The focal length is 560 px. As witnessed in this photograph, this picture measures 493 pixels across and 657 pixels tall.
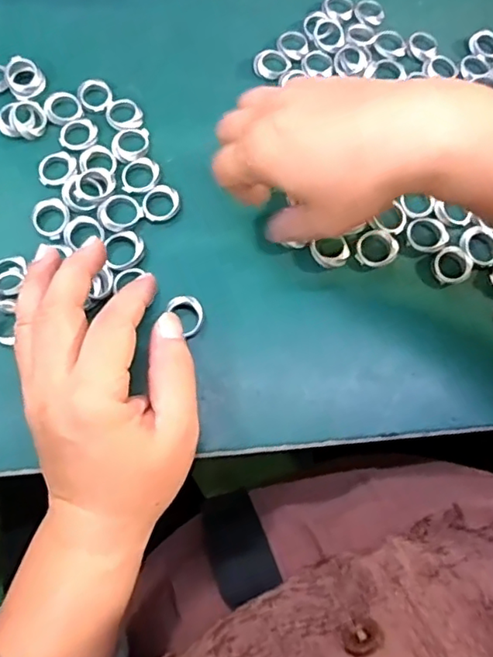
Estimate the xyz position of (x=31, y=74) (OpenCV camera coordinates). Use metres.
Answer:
(-0.141, -0.166, 0.342)

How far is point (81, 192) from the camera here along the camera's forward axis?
32.4 centimetres

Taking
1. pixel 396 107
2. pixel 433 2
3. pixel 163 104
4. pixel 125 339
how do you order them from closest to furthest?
pixel 396 107 < pixel 125 339 < pixel 163 104 < pixel 433 2

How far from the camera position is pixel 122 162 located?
337 millimetres

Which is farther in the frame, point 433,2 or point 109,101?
point 433,2

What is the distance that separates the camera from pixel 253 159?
262 mm

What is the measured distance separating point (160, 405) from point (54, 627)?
0.321 feet

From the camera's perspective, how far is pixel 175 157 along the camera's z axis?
13.50 inches

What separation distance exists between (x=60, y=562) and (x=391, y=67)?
0.355m

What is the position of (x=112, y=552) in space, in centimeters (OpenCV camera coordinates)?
(-5.8, 9.4, 25.8)

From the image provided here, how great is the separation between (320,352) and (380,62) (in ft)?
0.689

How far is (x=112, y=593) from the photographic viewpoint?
0.259m

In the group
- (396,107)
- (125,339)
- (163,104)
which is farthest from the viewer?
(163,104)

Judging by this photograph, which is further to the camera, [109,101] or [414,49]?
[414,49]

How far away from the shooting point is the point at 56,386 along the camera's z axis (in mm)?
243

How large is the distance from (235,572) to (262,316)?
132mm

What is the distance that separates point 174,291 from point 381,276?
0.125 m

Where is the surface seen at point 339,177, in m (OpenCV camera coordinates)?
(0.042, -0.068, 0.247)

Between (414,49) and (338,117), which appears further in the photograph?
(414,49)

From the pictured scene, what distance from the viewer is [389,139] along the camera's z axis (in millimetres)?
231

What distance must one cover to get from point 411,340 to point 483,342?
0.042 m

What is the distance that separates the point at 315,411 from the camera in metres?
0.325

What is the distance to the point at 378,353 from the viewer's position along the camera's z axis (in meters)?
0.335
